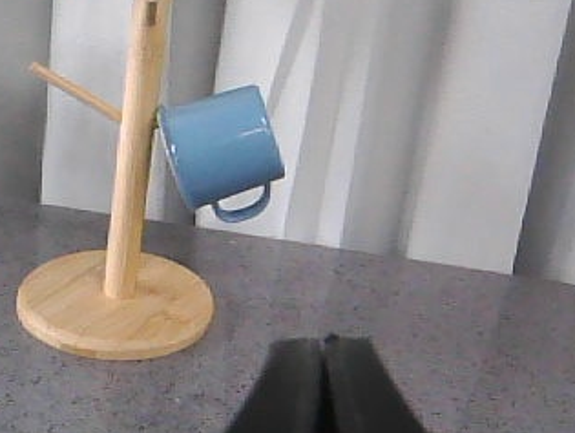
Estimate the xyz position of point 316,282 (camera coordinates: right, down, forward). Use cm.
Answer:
(2.3, 5.2, 70.7)

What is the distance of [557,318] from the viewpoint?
28.01 inches

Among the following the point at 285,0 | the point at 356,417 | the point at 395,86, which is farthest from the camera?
the point at 395,86

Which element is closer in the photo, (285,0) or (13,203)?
(285,0)

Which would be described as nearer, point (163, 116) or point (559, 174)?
point (163, 116)

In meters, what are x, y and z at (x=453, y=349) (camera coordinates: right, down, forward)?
(0.120, 0.097, 0.646)

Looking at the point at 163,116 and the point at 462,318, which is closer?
the point at 163,116

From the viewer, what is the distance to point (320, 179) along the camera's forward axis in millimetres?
753

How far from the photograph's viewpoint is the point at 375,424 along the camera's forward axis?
90mm

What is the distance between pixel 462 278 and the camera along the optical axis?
2.459 feet

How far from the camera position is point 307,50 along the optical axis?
0.690 m

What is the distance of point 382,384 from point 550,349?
60.1 cm

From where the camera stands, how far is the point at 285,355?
10.7 cm

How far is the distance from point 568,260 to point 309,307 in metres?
0.255

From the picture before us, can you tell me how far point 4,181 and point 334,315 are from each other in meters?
0.320

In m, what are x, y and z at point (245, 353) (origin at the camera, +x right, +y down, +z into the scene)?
(-0.028, 0.091, 0.601)

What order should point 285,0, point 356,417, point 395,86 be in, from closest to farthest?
point 356,417
point 285,0
point 395,86

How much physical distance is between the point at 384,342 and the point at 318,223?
0.161 meters

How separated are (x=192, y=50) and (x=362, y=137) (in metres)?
0.157

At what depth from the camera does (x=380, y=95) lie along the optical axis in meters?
0.724

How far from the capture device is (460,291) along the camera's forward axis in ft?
2.393

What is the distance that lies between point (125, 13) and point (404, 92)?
230mm

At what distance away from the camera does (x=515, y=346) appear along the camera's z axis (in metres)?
0.664
